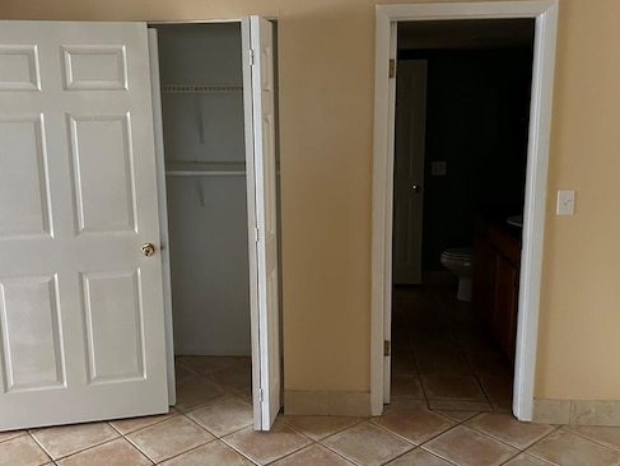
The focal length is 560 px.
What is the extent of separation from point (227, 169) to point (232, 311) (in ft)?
3.06

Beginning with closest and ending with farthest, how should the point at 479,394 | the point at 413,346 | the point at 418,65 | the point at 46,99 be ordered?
1. the point at 46,99
2. the point at 479,394
3. the point at 413,346
4. the point at 418,65

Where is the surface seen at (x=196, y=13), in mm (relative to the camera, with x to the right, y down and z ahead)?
(-537, -1039, 2594)

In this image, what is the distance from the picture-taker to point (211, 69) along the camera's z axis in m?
3.29

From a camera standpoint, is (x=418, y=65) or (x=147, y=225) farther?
(x=418, y=65)

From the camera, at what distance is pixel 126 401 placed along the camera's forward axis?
9.38ft

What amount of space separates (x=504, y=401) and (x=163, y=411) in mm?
1833

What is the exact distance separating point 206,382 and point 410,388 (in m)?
1.19

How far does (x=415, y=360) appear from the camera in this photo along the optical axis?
361cm

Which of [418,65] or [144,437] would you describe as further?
[418,65]

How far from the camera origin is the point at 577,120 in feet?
8.42

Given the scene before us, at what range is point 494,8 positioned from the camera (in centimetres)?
250

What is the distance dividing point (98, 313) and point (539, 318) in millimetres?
2171

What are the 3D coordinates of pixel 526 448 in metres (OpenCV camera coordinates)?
(1.01, 1.01, 2.65)

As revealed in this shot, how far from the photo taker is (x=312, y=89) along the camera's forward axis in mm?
2623

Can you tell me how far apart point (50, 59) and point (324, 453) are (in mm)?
2191

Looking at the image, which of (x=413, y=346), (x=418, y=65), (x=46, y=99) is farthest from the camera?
(x=418, y=65)

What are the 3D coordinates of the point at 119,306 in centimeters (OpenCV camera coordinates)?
(-95, 36, 276)

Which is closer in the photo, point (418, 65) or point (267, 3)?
point (267, 3)

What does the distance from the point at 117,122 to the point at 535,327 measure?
2.24 meters

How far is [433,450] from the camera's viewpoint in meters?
2.64

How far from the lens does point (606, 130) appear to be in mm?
2572

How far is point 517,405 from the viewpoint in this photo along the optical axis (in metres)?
2.88
